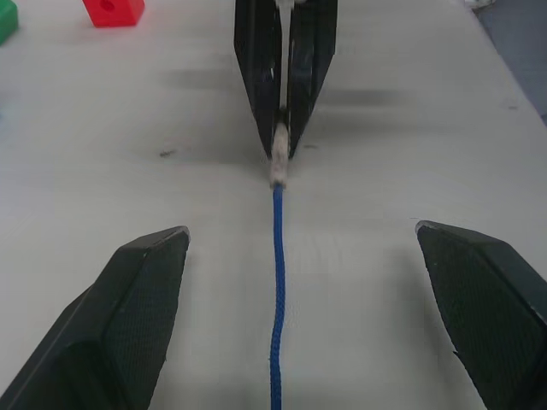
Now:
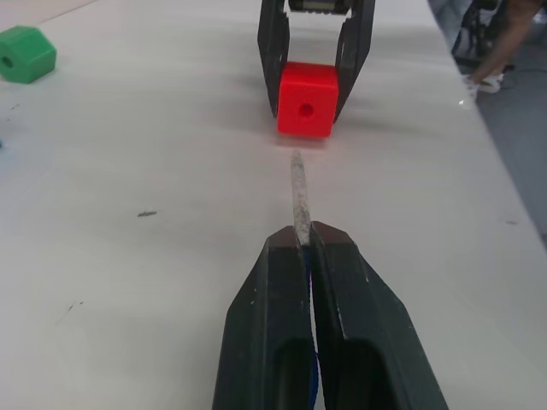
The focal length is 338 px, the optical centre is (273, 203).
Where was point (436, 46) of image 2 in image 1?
out of view
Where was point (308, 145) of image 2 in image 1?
hidden
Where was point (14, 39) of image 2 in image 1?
out of view
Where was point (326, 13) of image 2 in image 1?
out of view
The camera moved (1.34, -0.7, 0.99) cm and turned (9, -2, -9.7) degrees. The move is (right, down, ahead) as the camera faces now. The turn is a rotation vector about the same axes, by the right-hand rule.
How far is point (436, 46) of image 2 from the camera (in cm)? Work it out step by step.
In image 1: out of view, so can't triangulate
Depth by eye ≈ 31.0 cm
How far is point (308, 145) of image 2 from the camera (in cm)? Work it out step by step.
In image 1: hidden, so can't triangulate
Depth by eye ≈ 18.8 cm
